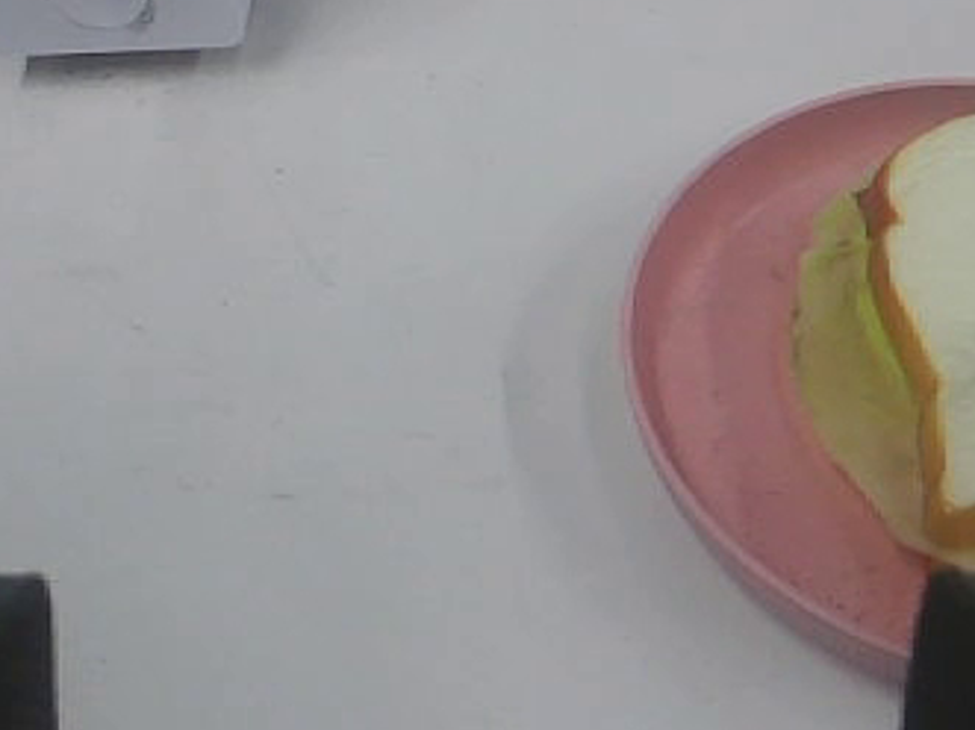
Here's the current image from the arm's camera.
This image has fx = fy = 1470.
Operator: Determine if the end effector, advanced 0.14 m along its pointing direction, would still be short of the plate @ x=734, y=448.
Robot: yes
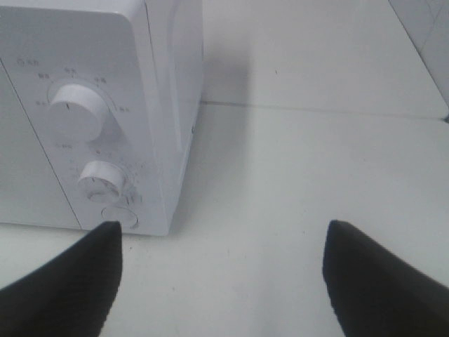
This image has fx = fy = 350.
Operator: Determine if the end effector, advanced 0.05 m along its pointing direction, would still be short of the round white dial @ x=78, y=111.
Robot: yes
